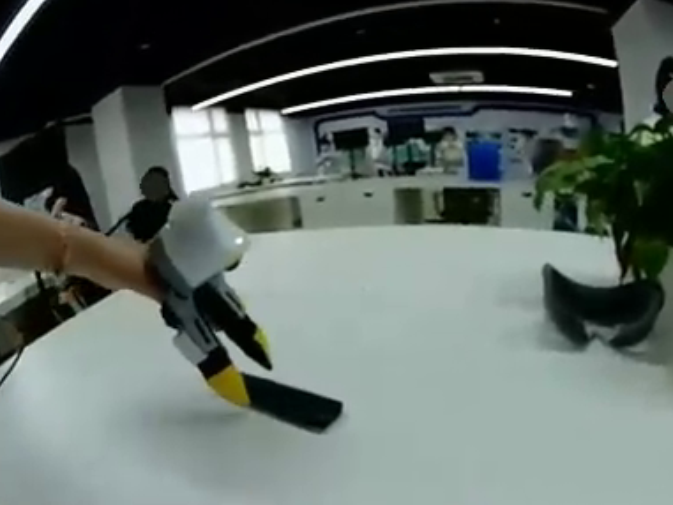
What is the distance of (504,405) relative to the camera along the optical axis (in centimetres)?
30.1

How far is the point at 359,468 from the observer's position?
0.829 feet

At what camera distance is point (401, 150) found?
17.503 feet

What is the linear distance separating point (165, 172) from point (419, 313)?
2346 millimetres

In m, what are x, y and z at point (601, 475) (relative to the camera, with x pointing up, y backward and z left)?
(-0.156, -0.194, -0.210)

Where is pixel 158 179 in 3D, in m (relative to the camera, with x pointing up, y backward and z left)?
(0.554, -2.296, 1.183)

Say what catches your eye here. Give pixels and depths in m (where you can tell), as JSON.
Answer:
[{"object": "plant", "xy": [666, 186]}, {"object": "table", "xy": [507, 424], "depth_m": 0.275}]

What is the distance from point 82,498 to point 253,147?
5710 mm

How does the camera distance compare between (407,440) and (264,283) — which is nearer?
(407,440)

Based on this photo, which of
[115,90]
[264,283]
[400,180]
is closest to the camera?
[264,283]

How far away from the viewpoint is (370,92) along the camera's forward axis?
5538 millimetres

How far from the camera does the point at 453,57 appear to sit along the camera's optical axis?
4.700 metres

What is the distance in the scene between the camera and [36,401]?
40.1cm

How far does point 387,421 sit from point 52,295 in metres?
2.242

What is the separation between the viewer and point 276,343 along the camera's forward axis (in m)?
0.487

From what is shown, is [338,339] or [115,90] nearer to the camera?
[338,339]

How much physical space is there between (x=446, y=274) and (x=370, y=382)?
0.357 meters

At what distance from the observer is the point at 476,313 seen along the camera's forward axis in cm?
49.9
